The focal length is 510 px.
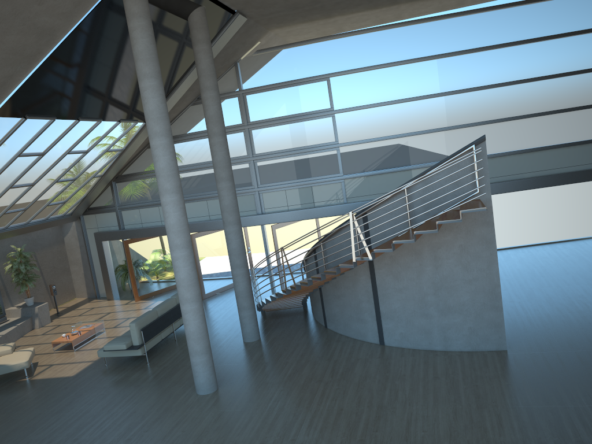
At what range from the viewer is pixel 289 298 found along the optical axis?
11.0 m

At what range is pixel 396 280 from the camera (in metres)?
9.23

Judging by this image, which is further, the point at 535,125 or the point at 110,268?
the point at 110,268

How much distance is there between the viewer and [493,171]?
13.6 meters

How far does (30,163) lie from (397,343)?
880 cm

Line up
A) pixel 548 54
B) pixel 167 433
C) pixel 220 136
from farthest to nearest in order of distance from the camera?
pixel 548 54 > pixel 220 136 > pixel 167 433

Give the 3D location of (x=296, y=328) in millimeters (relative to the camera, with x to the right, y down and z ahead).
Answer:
(19, 2365, 11366)

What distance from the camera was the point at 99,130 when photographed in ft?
40.1

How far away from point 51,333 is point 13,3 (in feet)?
31.9

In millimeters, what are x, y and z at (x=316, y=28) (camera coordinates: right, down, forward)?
(566, -5345, 14129)

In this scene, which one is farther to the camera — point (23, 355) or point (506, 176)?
point (506, 176)

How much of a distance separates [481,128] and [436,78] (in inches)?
69.4

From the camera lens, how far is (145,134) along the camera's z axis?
14.2 m

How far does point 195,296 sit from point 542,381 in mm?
5497

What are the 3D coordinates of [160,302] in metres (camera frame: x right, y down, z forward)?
(-4.14, 2.44, 15.64)

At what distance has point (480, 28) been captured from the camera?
13137 millimetres

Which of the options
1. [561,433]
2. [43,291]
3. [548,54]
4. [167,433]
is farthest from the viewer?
[43,291]

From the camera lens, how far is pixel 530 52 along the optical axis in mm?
13104

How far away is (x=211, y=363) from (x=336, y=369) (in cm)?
217

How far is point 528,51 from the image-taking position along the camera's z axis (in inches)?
516

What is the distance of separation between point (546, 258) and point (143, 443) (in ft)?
37.2

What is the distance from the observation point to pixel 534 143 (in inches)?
529

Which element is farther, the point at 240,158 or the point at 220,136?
the point at 240,158
